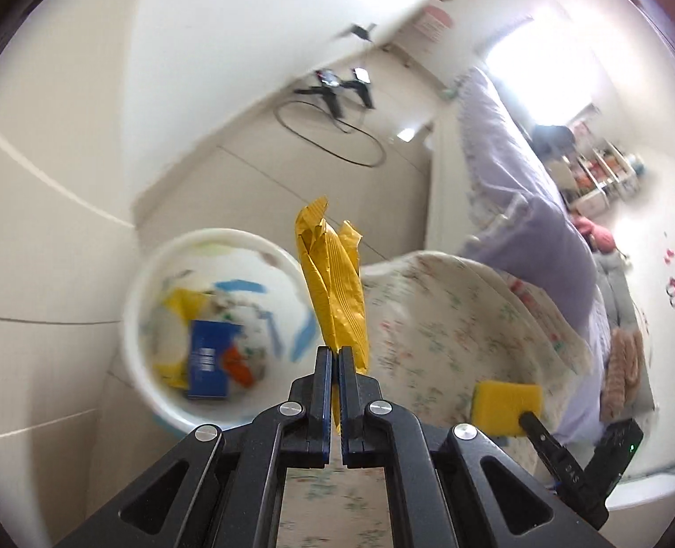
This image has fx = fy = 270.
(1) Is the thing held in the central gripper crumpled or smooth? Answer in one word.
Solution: Crumpled
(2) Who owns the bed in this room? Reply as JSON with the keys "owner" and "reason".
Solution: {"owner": null, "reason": "The photo can't show who owns the bed."}
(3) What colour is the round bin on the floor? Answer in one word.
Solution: White
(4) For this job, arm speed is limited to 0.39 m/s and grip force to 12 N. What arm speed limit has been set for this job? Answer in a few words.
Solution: 0.39 m/s
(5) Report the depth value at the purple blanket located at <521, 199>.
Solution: Around 34cm.
